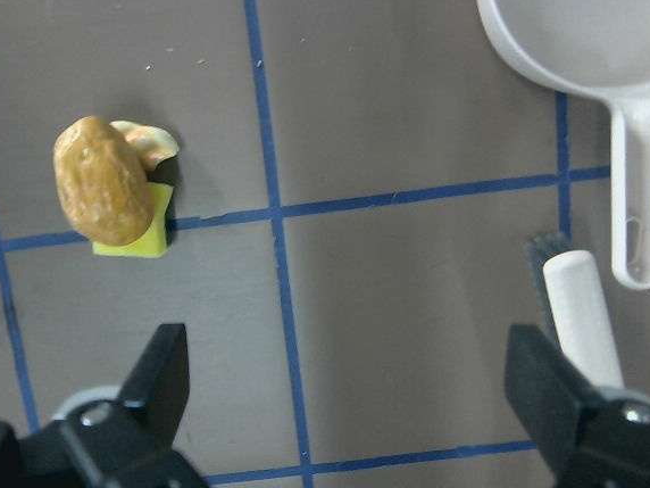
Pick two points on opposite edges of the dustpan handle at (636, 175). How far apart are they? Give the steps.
Real span ≈ 14.2 cm
Endpoints: (636, 101), (636, 288)
Span in pixels = 288 - 101 = 187 px
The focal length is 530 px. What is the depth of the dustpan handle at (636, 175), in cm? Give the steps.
Distance = focal length * real span / span in pixels = 530 * 14.2 / 187 = 40.2 cm
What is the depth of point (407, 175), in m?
0.45
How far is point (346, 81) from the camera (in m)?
0.44
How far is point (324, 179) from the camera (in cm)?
44.7
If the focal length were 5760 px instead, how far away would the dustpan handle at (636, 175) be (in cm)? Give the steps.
Distance = focal length * real span / span in pixels = 5760 * 14.2 / 187 = 437.4 cm
